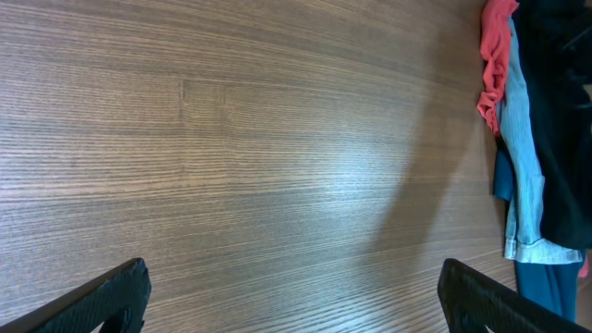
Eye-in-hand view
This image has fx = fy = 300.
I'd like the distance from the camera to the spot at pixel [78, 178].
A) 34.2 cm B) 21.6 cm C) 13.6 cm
B)
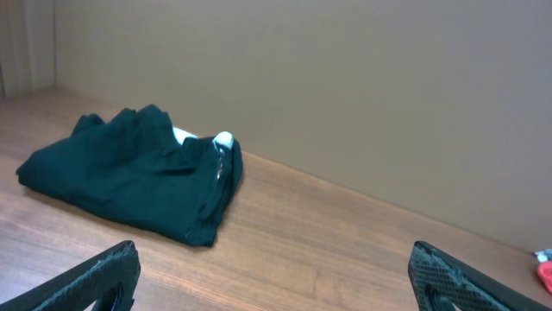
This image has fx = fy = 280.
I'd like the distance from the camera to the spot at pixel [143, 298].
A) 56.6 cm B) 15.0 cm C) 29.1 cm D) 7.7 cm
C)
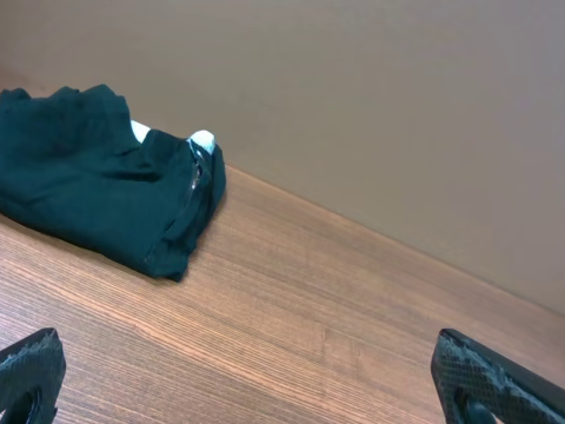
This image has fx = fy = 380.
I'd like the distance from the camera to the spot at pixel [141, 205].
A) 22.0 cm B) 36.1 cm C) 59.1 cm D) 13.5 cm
B)
